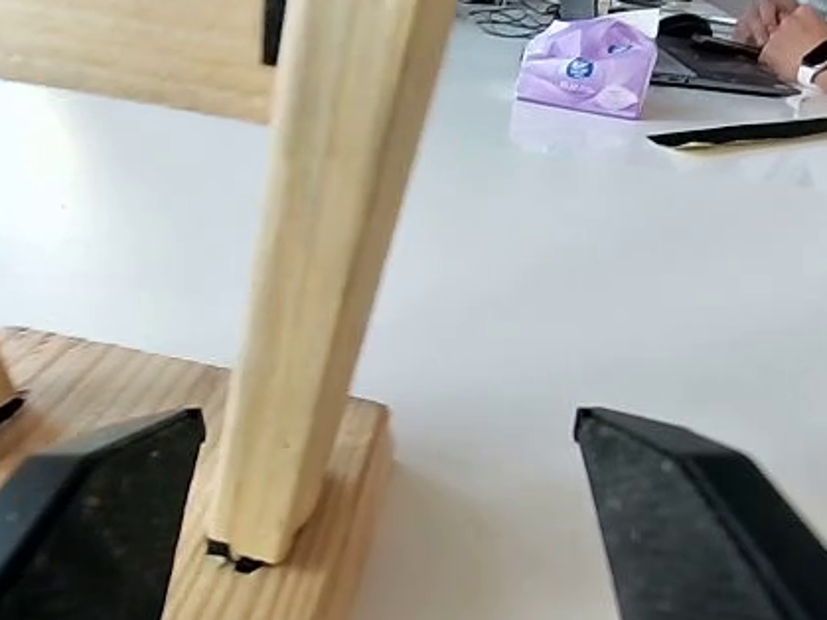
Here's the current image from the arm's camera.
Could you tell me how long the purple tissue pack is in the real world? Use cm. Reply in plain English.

I make the purple tissue pack about 12.4 cm.

